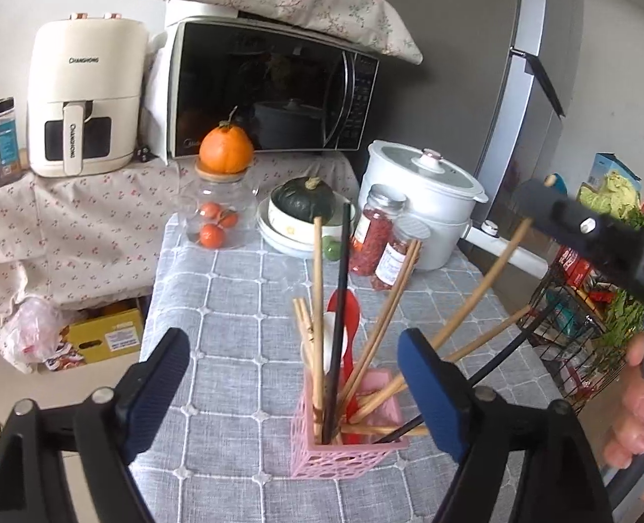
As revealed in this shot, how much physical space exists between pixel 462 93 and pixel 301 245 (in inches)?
22.31

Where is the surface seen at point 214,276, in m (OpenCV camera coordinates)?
(-0.153, 0.022, 0.415)

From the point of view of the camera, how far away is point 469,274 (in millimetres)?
584

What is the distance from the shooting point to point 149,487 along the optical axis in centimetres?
17.8

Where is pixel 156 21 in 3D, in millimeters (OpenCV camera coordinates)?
(-373, -567, 469)

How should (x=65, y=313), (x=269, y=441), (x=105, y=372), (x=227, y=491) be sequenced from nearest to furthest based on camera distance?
(x=227, y=491) < (x=269, y=441) < (x=65, y=313) < (x=105, y=372)

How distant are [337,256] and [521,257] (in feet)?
1.221

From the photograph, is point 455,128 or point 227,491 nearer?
point 227,491

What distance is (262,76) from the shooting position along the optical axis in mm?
458

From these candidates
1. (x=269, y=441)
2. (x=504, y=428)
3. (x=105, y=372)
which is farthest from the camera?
(x=105, y=372)

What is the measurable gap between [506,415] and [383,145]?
575 mm

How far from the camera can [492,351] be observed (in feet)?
1.379

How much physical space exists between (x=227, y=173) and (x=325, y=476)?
0.400 meters

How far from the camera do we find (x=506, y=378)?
37.7cm

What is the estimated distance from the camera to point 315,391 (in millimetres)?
203

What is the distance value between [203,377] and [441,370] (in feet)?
0.896

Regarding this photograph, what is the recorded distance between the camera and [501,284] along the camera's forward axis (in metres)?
1.187

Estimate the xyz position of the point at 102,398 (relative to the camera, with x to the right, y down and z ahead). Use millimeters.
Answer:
(-59, 39, 61)

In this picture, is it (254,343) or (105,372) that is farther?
(105,372)

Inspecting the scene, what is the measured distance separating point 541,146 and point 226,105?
0.971 m

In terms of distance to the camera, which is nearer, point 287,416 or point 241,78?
point 287,416

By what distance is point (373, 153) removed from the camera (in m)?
0.500

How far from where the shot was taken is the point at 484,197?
0.468m
